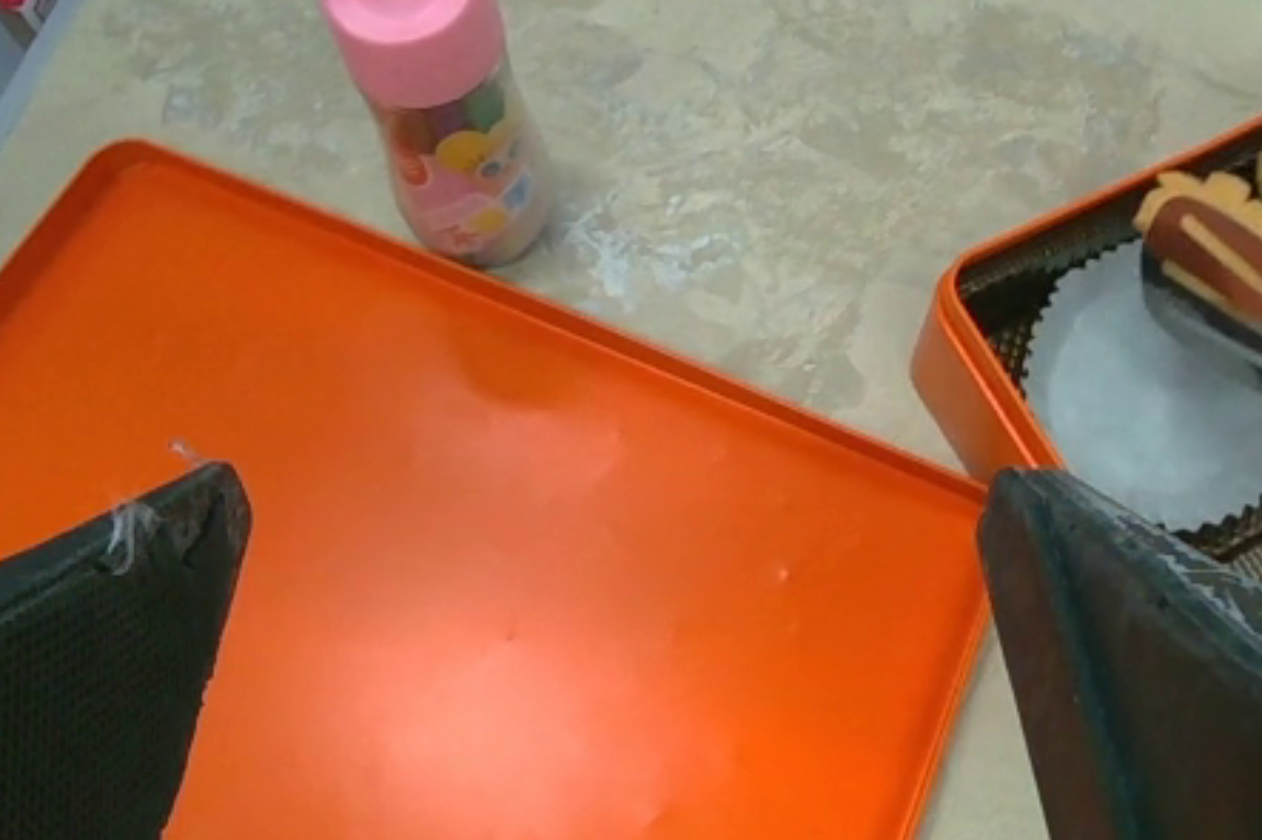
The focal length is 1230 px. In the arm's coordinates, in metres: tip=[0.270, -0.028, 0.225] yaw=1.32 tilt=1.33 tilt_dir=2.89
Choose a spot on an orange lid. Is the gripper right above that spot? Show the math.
Orange lid: at (608, 625)
Going straight down, the gripper lands at: (686, 747)
Error right in the image ≈ -0.023 m
Error up in the image ≈ 0.033 m
Image right, in the arm's axes = (cos(yaw), sin(yaw)) = (cos(1.32), sin(1.32)) = (0.248, 0.969)
Image up, in the arm's axes = (-sin(yaw), cos(yaw)) = (-0.969, 0.248)
Move = error right × image right + error up × image up = -0.023 × (0.248, 0.969) + 0.033 × (-0.969, 0.248) = (-0.038, -0.014) m
Goal = tip + move = (0.270, -0.028) + (-0.038, -0.014) = (0.232, -0.042) m
Length of the move = √((-0.038)² + (-0.014)²) = 0.040 m
Lined up (within 0.02 m)? 0.040 ≥ 0.02, so no
